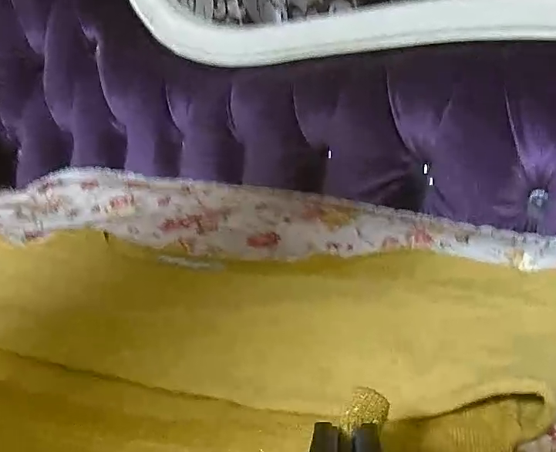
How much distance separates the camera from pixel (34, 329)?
Its depth is about 12.5 in.

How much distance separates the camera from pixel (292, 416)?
Its depth is about 9.2 in.

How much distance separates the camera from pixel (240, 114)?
Its depth is about 22.1 in.

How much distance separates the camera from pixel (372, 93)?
Its depth is about 17.9 in.

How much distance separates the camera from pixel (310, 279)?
Its depth is about 13.4 in.

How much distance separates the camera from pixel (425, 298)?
Its depth is about 11.9 in.

